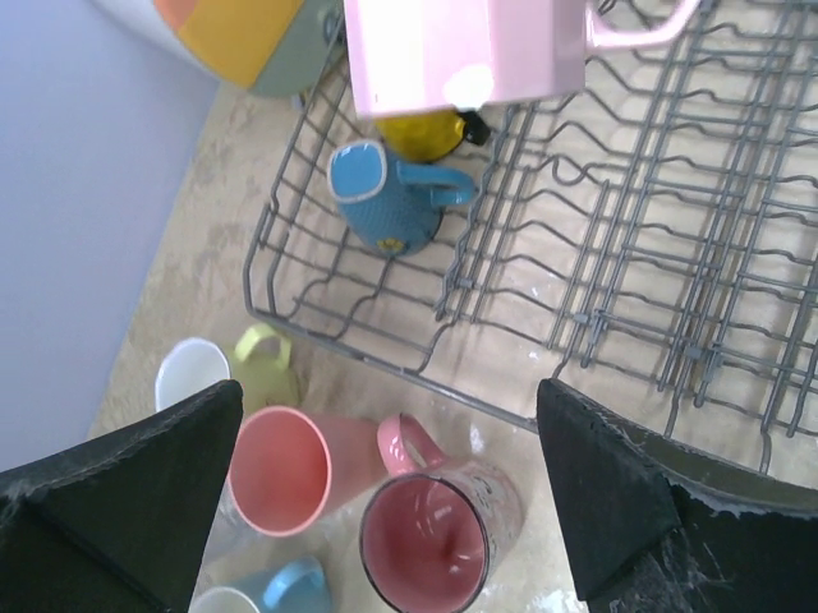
Which way, right or left, should a helper shove the lime mug seen at (266,364), as seen by the camera, so the gap between it and the gripper grows?
[A] right
[B] left
B
With the gripper at the image centre, which of its sides is less likely to bump the lime mug seen at (266,364), right or left?
[A] left
[B] right
B
If this photo were mirrored by mistake, on which side of the white cup seen at (192,373) would the dark pink mug seen at (435,537) appear, left or right?
[A] right
[B] left
B
If the salmon mug seen at (285,470) drifted to the right in the image and the dark pink mug seen at (435,537) didn't move, would the two get closer horizontally?
[A] no
[B] yes
B
Which direction, left or right, must x grow across the image so that the salmon mug seen at (285,470) gets a smaller x than the yellow mug seen at (428,133)?
[A] right
[B] left
A
